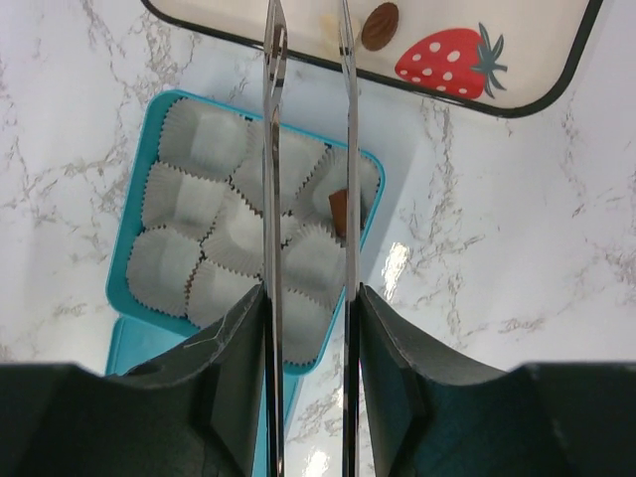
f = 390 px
Q1. From the viewpoint of someone looking back toward the camera, is the marble on their right or left?
A1. left

Q2. Suppose a robot must pull the white strawberry-printed tray at column 498, row 57, not push it, so it ends up further off-centre in the image. Which side of the white strawberry-printed tray at column 498, row 57 should the gripper hold, left or right?
A2. right

Q3. Is a left pan the correct fix for the marble being off-centre?
A3. no

